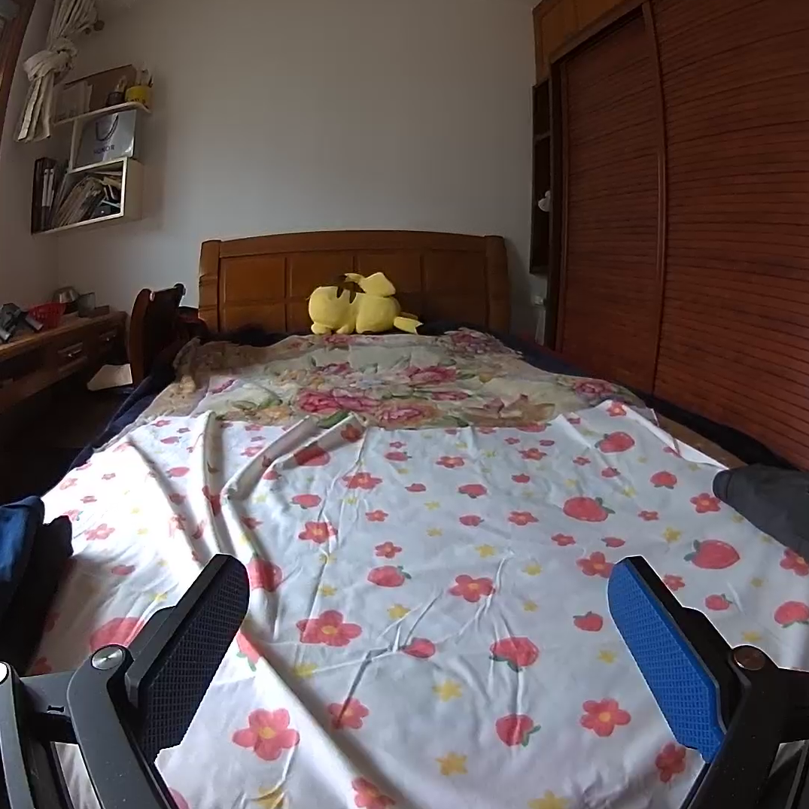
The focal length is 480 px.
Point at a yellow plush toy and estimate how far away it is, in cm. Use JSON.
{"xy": [363, 305], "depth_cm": 178.8}
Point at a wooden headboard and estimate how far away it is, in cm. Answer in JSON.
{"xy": [258, 281], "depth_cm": 188.5}
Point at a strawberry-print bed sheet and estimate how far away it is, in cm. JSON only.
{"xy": [430, 709], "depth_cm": 22.8}
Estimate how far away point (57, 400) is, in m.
1.31
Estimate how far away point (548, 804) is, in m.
0.17
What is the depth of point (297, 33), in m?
1.65
